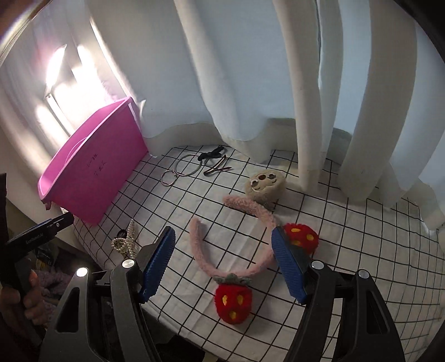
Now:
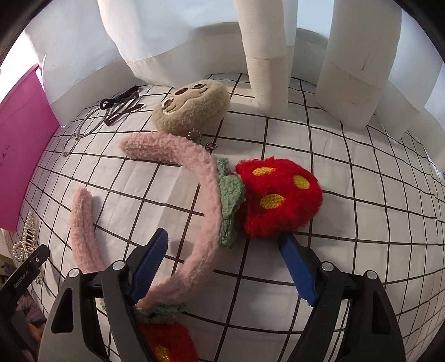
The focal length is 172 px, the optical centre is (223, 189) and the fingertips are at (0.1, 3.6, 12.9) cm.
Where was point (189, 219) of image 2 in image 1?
[259, 244]
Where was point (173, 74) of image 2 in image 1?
[252, 151]
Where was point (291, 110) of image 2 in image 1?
[319, 189]
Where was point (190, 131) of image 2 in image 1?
[265, 202]
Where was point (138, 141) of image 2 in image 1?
[236, 201]
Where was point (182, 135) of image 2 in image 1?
[261, 204]
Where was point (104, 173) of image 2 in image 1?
[207, 210]
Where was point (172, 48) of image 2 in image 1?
[255, 137]
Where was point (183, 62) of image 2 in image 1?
[259, 143]
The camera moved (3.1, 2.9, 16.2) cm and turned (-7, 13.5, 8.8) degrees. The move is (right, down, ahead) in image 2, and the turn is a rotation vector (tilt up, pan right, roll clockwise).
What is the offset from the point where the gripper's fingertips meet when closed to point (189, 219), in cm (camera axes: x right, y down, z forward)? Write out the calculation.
Same point in image 1: (259, 244)
Lens distortion: too large to triangulate
Depth by eye ≈ 12.9 cm
Right of the camera = (x − centre x) × depth / focal length = (189 − 223) × 12.9 / 172 = -2.6 cm
Down from the camera = (y − centre y) × depth / focal length = (219 − 189) × 12.9 / 172 = 2.2 cm
From the fingertips = (right, down, depth) − fingertips = (-2.6, 2.2, 12.9) − (0.1, 3.6, 12.9) = (-2.7, -1.4, 0.0) cm
Between the fingers? maybe
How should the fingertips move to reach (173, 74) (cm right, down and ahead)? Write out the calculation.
Same point in image 1: (252, 151)
Lens distortion: too large to triangulate
Depth by eye ≈ 18.1 cm
Right of the camera ≈ -6.5 cm
Down from the camera ≈ -15.0 cm
From the fingertips = (right, down, depth) − fingertips = (-6.5, -15.0, 18.1) − (0.1, 3.6, 12.9) = (-6.6, -18.6, 5.2) cm
Between the fingers? no
